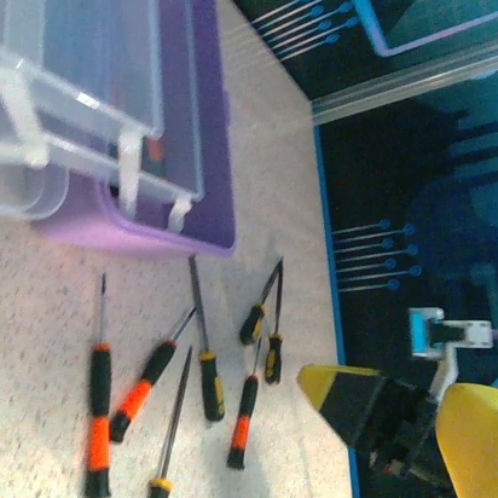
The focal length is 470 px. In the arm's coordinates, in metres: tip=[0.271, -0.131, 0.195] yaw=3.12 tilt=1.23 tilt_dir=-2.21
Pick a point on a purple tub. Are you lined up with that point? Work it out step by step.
Purple tub: at (90, 220)
Spot straight below the gripper: left of the image
Error right in the image ≈ 0.084 m
Error up in the image ≈ 0.104 m
Image right, in the arm's axes = (cos(yaw), sin(yaw)) = (cos(3.12), sin(3.12)) = (-1.000, 0.022)
Image up, in the arm's axes = (-sin(yaw), cos(yaw)) = (-0.022, -1.000)
Move = error right × image right + error up × image up = 0.084 × (-1.000, 0.022) + 0.104 × (-0.022, -1.000) = (-0.086, -0.102) m
Goal = tip + move = (0.271, -0.131) + (-0.086, -0.102) = (0.185, -0.233) m
Length of the move = √((-0.086)² + (-0.102)²) = 0.133 m
Lined up (within 0.02 m)? 0.133 ≥ 0.02, so no
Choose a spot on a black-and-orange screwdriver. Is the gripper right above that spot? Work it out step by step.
Black-and-orange screwdriver: at (97, 472)
Spot straight below the gripper: left of the image
Error right in the image ≈ 0.158 m
Error up in the image ≈ -0.028 m
Image right, in the arm's axes = (cos(yaw), sin(yaw)) = (cos(3.12), sin(3.12)) = (-1.000, 0.022)
Image up, in the arm's axes = (-sin(yaw), cos(yaw)) = (-0.022, -1.000)
Move = error right × image right + error up × image up = 0.158 × (-1.000, 0.022) + (-0.028) × (-0.022, -1.000) = (-0.157, 0.031) m
Goal = tip + move = (0.271, -0.131) + (-0.157, 0.031) = (0.114, -0.100) m
Length of the move = √((-0.157)² + 0.031²) = 0.160 m
Lined up (within 0.02 m)? 0.160 ≥ 0.02, so no
